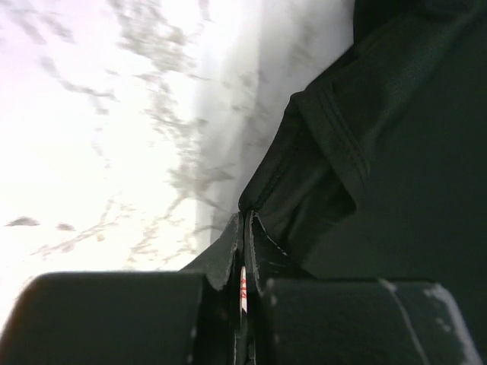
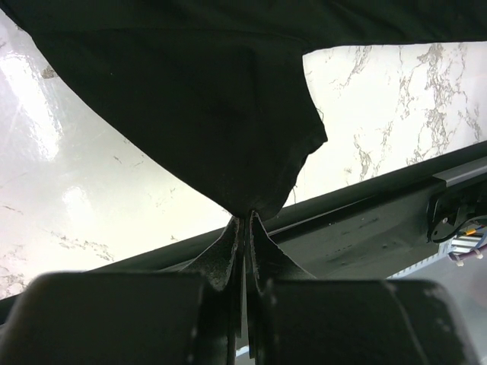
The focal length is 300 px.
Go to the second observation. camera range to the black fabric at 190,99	20.5 cm
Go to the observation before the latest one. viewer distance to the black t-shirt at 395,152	16.0 cm
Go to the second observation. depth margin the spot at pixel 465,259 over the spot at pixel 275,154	21.0 cm
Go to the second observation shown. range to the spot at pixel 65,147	18.7 cm
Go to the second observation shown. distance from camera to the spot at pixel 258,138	23.2 cm
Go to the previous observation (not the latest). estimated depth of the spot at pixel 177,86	14.5 cm
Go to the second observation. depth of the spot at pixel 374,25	24.2 cm
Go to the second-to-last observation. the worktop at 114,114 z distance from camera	14.5 cm
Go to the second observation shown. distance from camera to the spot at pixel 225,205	24.3 cm
